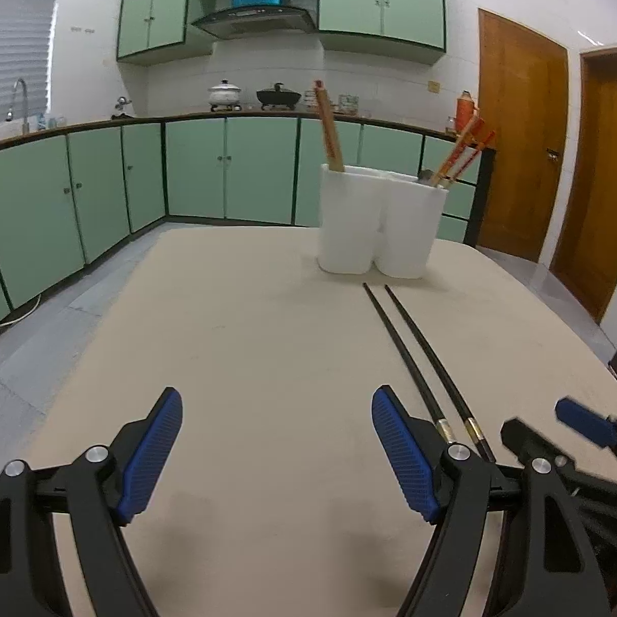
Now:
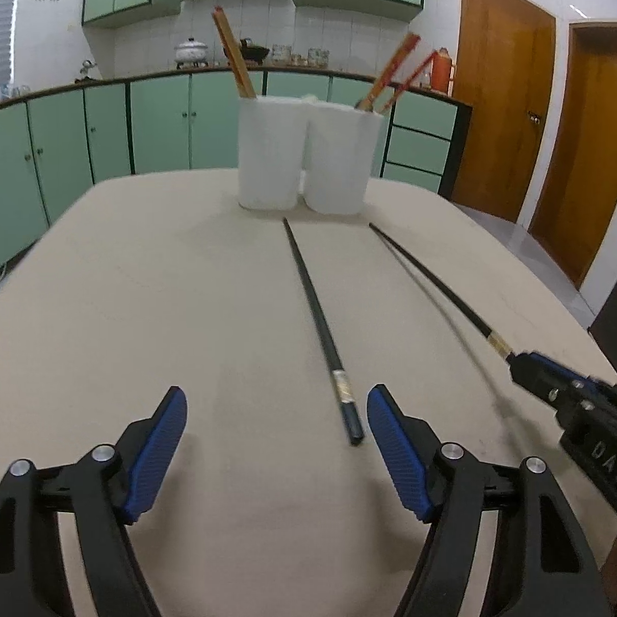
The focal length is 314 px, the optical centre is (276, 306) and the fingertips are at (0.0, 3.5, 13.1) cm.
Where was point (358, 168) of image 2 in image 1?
[424, 236]
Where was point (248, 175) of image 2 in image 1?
[330, 240]
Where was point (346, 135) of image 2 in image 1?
[418, 208]
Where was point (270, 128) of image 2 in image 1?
[354, 199]
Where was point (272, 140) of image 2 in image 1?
[356, 212]
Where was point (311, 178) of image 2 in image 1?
[384, 244]
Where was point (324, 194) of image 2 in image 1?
[394, 260]
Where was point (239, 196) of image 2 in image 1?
[320, 259]
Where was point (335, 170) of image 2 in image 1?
[405, 238]
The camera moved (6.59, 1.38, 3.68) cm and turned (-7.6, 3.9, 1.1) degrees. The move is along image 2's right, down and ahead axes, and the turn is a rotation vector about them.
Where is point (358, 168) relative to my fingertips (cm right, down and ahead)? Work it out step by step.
Same point in image 1: (424, 236)
Lens distortion: too large to triangulate
Estimated depth ~ 29.7 cm
Right of the camera ~ 8.5 cm
Down from the camera ~ -14.5 cm
From the fingertips = (right, down, depth) - fingertips = (8.5, -14.5, 29.7) - (0.0, 3.5, 13.1) = (8.5, -18.0, 16.6) cm
If I closed now, would that point be between the fingertips? no
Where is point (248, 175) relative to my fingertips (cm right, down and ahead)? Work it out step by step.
Same point in image 1: (330, 240)
Lens distortion: too large to triangulate
Estimated depth ~ 30.0 cm
Right of the camera ~ -3.0 cm
Down from the camera ~ -13.5 cm
From the fingertips = (right, down, depth) - fingertips = (-3.0, -13.5, 30.0) - (0.0, 3.5, 13.1) = (-3.0, -17.0, 16.9) cm
If I closed now, would that point be between the fingertips? no
